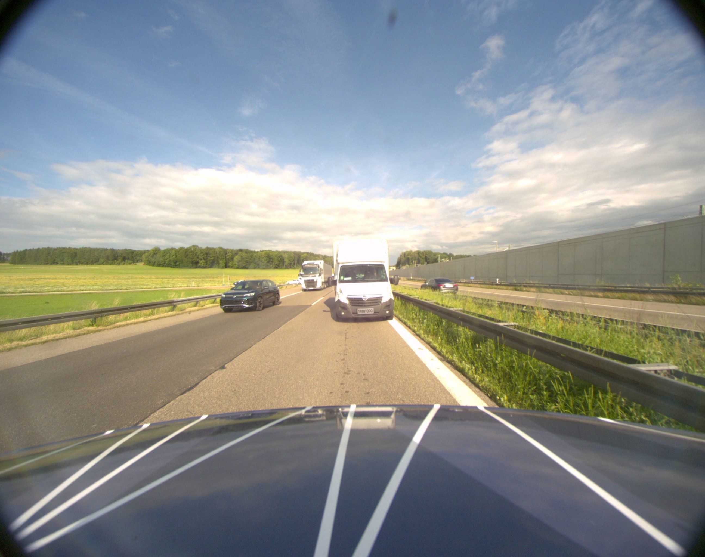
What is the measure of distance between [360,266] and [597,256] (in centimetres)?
2943

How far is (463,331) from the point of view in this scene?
4926 mm

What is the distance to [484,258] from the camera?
155 feet

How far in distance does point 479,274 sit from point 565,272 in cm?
1957

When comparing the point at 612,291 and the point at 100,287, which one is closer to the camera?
the point at 612,291

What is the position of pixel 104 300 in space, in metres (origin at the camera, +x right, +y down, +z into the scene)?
(-38.00, 2.85, 37.67)

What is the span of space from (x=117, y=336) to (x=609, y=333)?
1266 centimetres

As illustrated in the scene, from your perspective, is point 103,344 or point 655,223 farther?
point 655,223

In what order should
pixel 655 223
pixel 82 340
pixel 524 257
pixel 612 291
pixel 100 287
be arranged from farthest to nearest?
pixel 100 287 → pixel 524 257 → pixel 655 223 → pixel 612 291 → pixel 82 340

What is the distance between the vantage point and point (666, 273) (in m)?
19.7

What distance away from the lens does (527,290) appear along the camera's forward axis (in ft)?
86.5

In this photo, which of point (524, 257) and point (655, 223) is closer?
point (655, 223)

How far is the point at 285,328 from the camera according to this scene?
27.9 feet

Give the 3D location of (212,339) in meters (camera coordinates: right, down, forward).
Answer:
(-4.12, 1.70, 7.23)

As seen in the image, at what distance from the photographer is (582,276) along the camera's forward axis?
88.7ft

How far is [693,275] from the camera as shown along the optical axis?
59.7 ft

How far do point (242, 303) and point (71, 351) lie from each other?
568 centimetres

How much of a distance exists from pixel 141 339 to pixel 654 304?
24.5m

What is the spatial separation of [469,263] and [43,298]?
7692 centimetres

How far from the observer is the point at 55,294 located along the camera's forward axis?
45.7 metres

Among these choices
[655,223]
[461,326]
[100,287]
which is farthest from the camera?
[100,287]

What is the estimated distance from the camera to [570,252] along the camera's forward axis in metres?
28.4

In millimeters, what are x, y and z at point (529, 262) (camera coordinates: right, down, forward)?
(24836, -2633, 34987)
